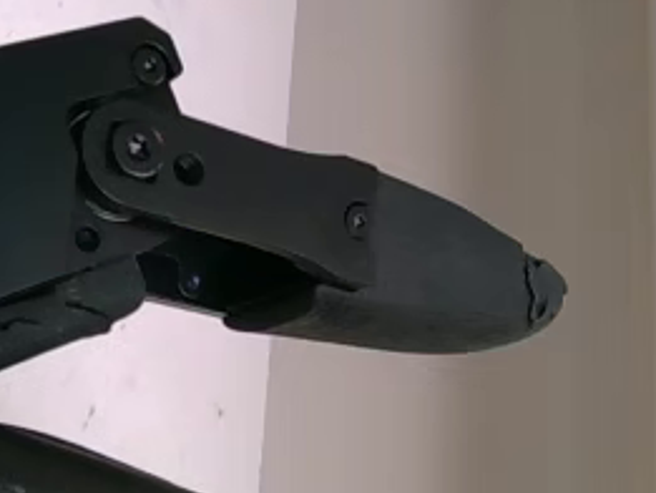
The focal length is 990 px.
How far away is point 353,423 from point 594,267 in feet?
0.647

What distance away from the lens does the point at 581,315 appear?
2.268 ft

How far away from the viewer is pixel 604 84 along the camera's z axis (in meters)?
0.719

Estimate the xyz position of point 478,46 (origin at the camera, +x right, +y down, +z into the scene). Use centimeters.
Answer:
(10.6, -14.4, 73.4)

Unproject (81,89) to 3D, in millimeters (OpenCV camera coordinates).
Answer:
(-22, -14, 86)

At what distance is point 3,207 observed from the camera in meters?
0.080

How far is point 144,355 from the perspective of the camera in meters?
0.434

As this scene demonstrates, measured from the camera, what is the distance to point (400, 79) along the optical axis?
739mm

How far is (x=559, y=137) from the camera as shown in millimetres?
718

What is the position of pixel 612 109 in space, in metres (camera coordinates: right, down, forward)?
(0.194, -0.094, 0.714)

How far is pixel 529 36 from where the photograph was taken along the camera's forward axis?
0.731 metres

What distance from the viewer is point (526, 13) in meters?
0.733

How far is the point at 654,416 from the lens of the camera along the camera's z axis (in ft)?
1.830

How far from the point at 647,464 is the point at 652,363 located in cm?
5.5

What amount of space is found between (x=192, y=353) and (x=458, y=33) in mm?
364
